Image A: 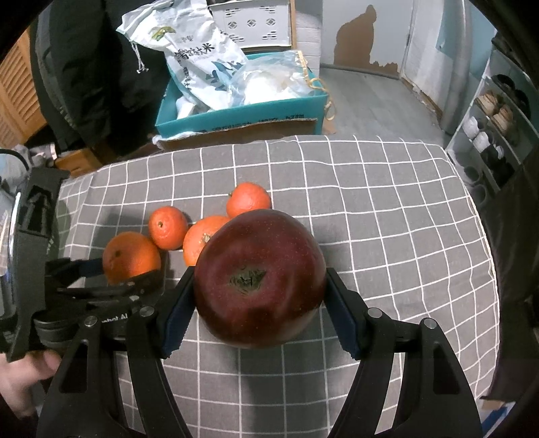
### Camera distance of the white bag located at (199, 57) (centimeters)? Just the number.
33.0

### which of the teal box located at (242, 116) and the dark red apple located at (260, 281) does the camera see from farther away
teal box

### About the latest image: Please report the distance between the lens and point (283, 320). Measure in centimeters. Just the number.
7.5

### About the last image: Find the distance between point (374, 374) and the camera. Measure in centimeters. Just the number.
4.1

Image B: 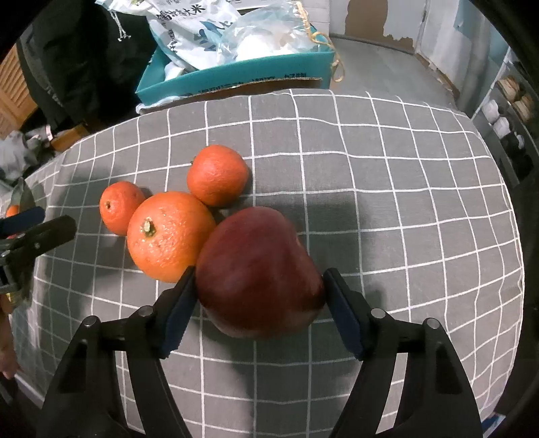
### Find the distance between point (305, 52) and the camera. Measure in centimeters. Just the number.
25.8

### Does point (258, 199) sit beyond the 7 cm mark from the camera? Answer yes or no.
Yes.

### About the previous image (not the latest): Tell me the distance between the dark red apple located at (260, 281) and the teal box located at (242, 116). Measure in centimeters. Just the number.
36.0

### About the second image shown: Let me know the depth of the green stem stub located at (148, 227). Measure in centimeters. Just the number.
10.8

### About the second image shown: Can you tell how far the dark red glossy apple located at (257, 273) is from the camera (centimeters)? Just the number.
8.5

